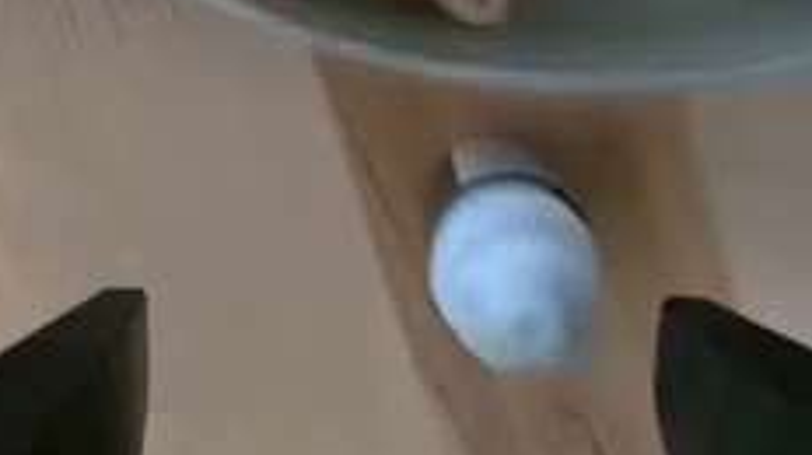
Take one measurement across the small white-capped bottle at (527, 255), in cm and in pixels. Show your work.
True span ≈ 1.7 cm
Edge pixels: (432, 255), (596, 255)
Apparent span = 596 - 432 = 164 px
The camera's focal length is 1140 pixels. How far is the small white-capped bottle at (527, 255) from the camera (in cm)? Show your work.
Depth = focal length * true span / apparent span = 1140 * 1.7 / 164 = 11.8 cm
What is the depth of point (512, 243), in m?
0.11
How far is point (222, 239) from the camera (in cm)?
15.2
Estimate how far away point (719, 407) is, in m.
0.09
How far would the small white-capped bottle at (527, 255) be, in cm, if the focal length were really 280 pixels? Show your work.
Depth = focal length * true span / apparent span = 280 * 1.7 / 164 = 2.9 cm
